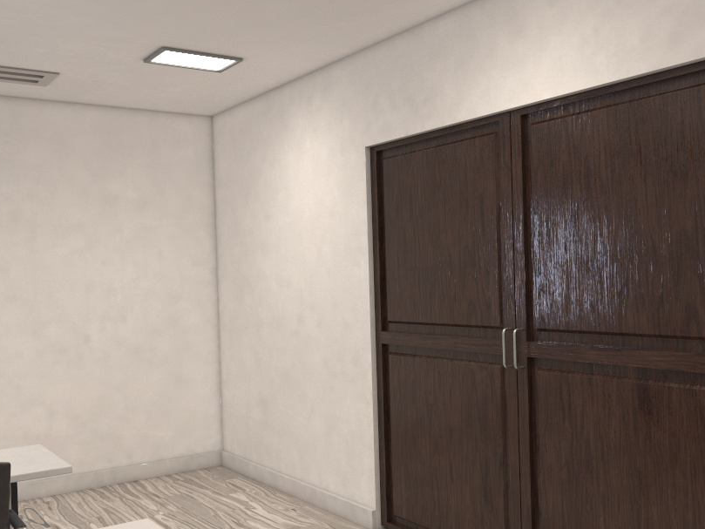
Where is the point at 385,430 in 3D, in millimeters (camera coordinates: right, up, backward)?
(202, -1009, -4681)

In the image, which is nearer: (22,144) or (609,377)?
(609,377)

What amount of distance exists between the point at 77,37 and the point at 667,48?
10.1 ft

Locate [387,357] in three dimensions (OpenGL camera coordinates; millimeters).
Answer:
(212, -567, -4684)

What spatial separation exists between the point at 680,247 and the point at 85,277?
14.3 ft

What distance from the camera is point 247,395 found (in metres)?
6.08

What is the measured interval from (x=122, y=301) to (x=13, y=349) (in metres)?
0.87

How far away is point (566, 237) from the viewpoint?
3535 millimetres

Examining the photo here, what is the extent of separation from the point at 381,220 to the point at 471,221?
0.80 meters

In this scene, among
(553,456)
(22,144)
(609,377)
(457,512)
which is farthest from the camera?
(22,144)

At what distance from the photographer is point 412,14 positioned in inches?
162

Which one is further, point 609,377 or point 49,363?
point 49,363

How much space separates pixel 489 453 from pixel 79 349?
3366 mm

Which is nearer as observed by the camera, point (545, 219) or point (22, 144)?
point (545, 219)

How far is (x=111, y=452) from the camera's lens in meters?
5.95

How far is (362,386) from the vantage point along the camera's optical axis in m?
4.79

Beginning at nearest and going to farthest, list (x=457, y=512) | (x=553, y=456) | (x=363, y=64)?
(x=553, y=456) < (x=457, y=512) < (x=363, y=64)

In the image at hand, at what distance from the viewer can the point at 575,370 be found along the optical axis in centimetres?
352

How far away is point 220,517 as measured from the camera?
5025mm

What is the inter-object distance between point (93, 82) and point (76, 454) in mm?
2741

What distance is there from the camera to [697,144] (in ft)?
9.88

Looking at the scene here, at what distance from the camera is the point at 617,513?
3325 millimetres

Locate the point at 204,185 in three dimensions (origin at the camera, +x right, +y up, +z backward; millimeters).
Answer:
(-1235, 660, -6459)
